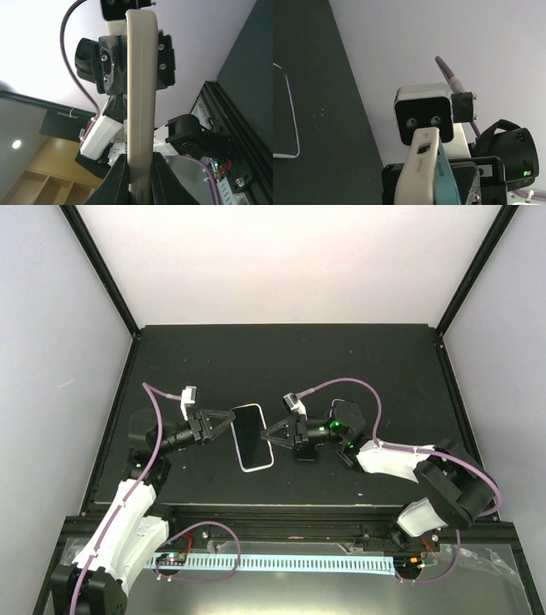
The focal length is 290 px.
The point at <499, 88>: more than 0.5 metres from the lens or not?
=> yes
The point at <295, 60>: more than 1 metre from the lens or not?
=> no
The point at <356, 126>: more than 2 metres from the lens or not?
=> no
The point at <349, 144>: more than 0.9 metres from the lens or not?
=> no
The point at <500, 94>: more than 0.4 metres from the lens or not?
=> yes
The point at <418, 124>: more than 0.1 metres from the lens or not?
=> yes
